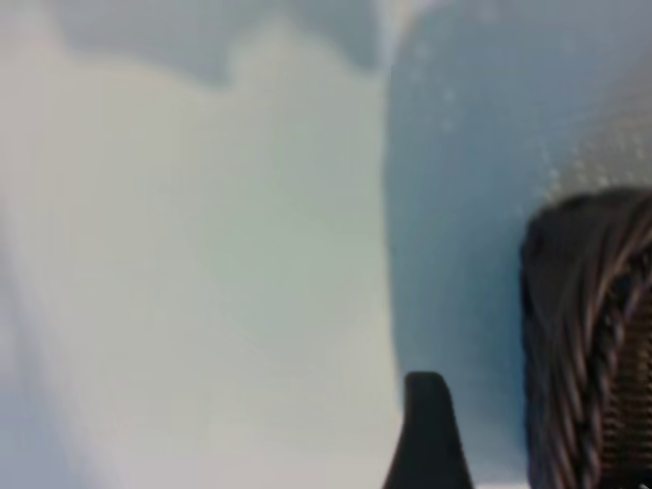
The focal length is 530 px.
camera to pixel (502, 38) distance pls 0.217 m
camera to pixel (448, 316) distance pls 0.253 m
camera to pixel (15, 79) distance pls 0.208 m
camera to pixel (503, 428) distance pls 0.276 m
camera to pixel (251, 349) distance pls 0.247 m
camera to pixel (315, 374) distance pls 0.254 m
